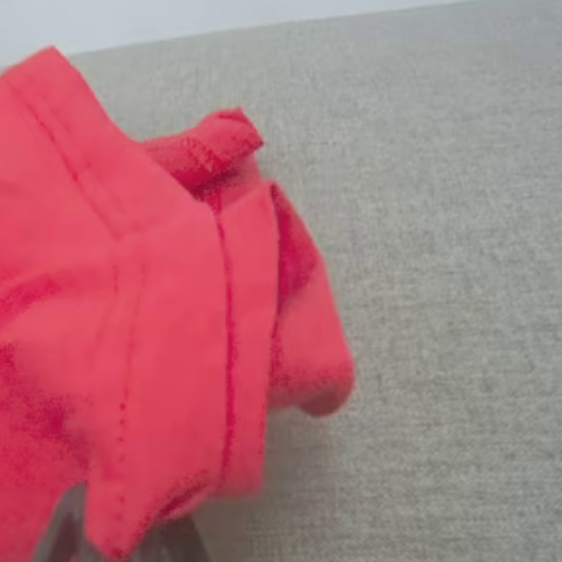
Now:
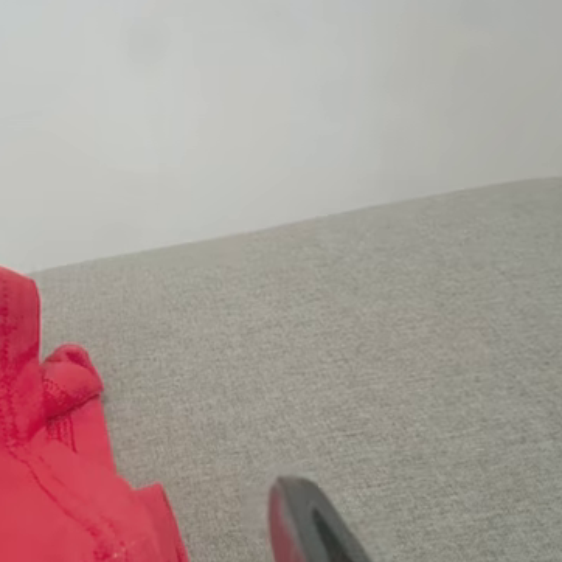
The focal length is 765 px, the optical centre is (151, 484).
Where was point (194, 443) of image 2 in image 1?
[390, 255]
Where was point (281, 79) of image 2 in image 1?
out of view
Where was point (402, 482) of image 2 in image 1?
out of view
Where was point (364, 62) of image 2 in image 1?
out of view
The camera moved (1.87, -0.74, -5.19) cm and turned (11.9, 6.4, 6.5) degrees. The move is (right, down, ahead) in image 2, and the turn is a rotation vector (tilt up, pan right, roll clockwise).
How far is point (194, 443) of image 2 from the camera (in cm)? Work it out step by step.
Same point in image 1: (390, 255)
Lens distortion: small
Corrected for the turn = (390, 255) rotated by (-11.9, -6.4, -6.5) degrees = (274, 405)
Disparity in x = 274 − 194 = 80 px
Pixels from centre = 274 − 151 = 123 px
Depth = (focal length × move right − pixels from centre × move ahead) ÷ disparity = (765 × 1.87 − 123 × (-5.19)) ÷ 80 = (1430.55 − (-638.37)) ÷ 80 = 2068.92 ÷ 80 = 25.9 cm
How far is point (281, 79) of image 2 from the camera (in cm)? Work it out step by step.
Same point in image 1: out of view, so can't triangulate
Depth ≈ 54.5 cm
